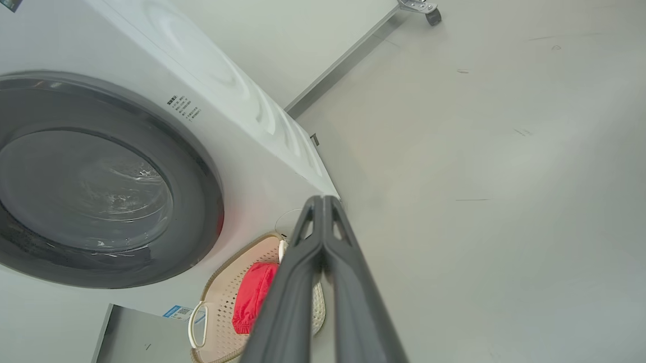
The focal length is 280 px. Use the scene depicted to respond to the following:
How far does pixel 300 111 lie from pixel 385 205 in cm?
77.1

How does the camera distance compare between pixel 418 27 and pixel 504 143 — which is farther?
pixel 418 27

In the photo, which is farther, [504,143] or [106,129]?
[504,143]

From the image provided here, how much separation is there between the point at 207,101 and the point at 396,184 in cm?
45.4

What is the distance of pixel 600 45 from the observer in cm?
54.8

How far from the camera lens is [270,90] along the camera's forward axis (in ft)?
3.684

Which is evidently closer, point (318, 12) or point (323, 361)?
point (323, 361)

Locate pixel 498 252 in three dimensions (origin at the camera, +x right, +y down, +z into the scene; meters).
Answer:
(0.292, 0.119, 0.454)

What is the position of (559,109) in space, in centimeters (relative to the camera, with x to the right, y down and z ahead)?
(45.0, -13.8, 53.0)

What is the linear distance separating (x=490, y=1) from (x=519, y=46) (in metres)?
0.284

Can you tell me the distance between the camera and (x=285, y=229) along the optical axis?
66.6cm

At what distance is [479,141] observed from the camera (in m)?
0.602

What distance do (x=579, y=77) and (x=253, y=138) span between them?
2.104ft

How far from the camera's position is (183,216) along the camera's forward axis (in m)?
0.543

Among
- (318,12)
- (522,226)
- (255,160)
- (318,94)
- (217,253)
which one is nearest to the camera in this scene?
(522,226)

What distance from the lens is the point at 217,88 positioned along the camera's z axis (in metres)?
0.530

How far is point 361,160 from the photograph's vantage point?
0.811m

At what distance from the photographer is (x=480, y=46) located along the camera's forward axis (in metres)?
0.767

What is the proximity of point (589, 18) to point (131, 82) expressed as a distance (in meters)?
0.920

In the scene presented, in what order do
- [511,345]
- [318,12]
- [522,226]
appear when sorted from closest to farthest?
[511,345] → [522,226] → [318,12]

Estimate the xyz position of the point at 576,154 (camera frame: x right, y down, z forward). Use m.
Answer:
(0.428, -0.046, 0.465)

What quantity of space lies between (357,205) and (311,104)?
0.682m

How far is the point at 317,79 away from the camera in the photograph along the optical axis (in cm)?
114.6
